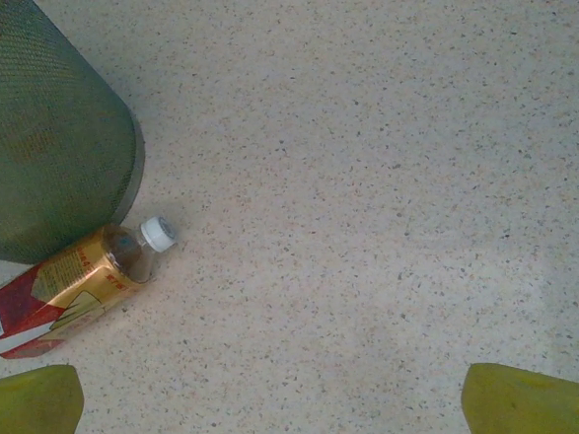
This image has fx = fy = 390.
Q1. In its own camera frame, must the tool tip rise or drop to point straight at the bin located at x=36, y=138?
A1. Up.

Q2. Would the gripper have to move left or right to meet the bin located at x=36, y=138?
A2. Left.

Q3. Project the fingertip-to-bin located at x=36, y=138 vector onto the approach axis: how long is it? In mm, please.
A3. 203 mm.

